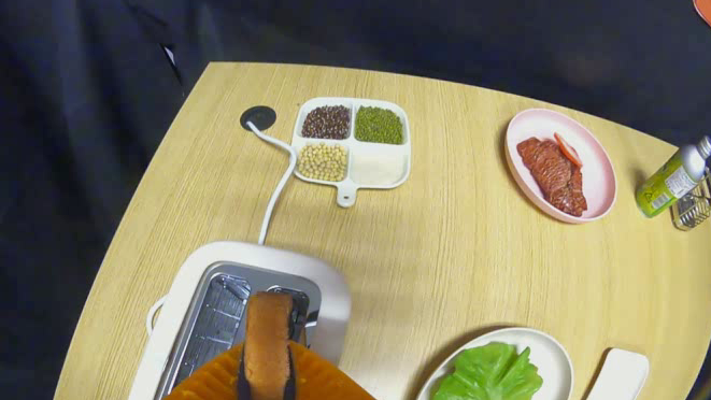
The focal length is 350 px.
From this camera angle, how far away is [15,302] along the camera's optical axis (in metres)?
0.446

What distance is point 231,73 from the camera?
598mm

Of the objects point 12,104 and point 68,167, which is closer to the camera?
point 12,104

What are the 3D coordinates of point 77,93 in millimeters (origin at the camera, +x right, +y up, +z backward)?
(-608, 292, -582)

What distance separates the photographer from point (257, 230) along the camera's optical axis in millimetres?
414

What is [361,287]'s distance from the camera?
38.5 centimetres

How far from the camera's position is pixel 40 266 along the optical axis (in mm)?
535

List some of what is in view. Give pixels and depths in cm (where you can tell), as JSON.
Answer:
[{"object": "pink plate", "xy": [597, 162]}, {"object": "leafy greens", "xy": [485, 395], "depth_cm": 29.6}, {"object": "round white plate", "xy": [554, 356]}, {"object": "wooden table", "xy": [430, 254], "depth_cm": 41.1}, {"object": "white divided dish", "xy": [371, 170], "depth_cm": 45.4}, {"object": "white toaster", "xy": [328, 291], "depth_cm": 21.8}]

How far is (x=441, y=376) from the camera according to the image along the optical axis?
12.52 inches

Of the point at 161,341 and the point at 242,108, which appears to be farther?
the point at 242,108

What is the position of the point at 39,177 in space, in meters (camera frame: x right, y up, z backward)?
(-0.680, 0.061, -0.542)

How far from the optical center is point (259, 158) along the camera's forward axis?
1.564 ft

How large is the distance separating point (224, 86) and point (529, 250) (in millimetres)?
574

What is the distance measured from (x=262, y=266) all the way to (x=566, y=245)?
0.411 meters

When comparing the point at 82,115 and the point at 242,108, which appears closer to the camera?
the point at 242,108

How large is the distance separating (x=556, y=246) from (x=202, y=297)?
434 millimetres

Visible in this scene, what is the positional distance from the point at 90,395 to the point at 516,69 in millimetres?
909

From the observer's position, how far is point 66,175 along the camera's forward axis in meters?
0.633
